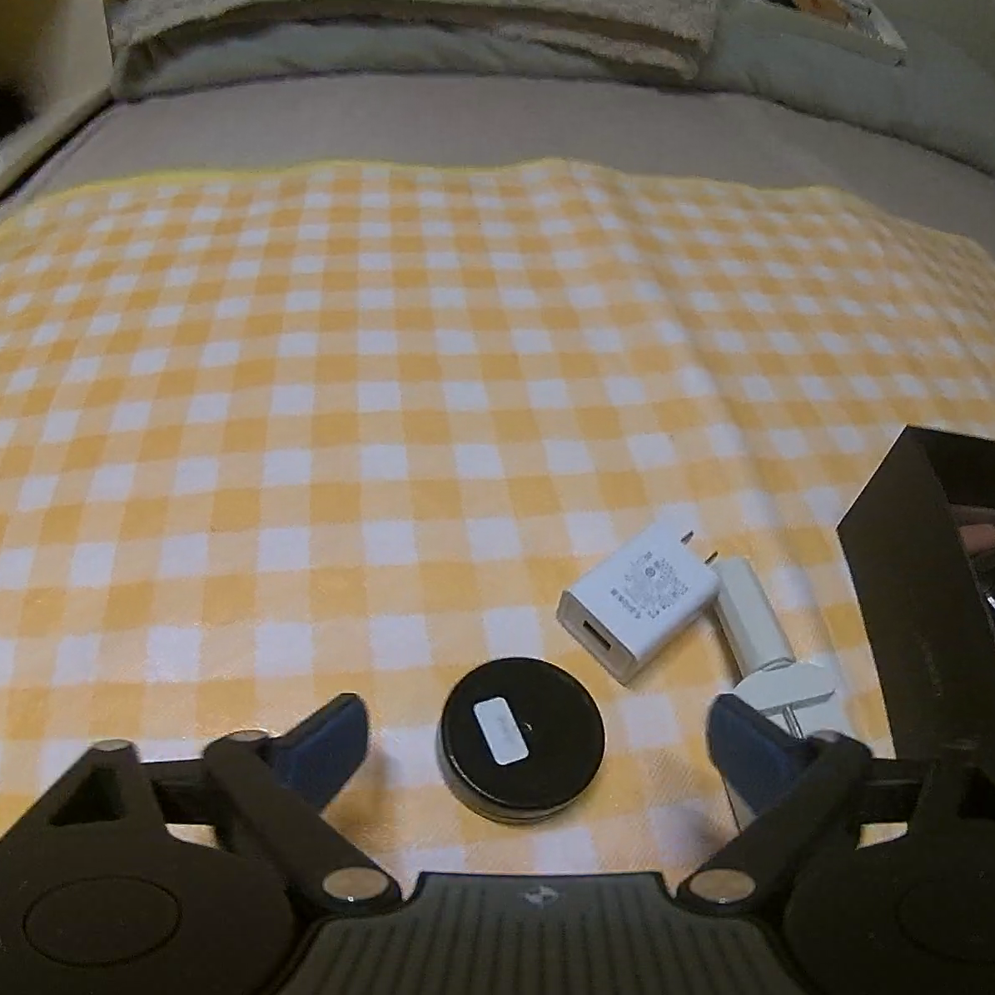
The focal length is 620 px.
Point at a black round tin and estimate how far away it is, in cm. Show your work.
Pixel: (521, 741)
Edge pixels: (437, 739), (604, 739)
Size in pixels = 604 - 437 = 167 px
Actual size ~ 4.8 cm
Distance = focal length * actual size / size in pixels = 620 * 4.8 / 167 = 17.8 cm
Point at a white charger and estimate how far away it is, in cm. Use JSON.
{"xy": [637, 609], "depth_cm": 19.7}
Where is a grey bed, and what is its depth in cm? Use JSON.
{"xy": [456, 126], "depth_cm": 45.7}
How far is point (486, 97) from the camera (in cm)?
51.6
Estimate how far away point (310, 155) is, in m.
0.392
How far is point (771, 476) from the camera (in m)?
0.267
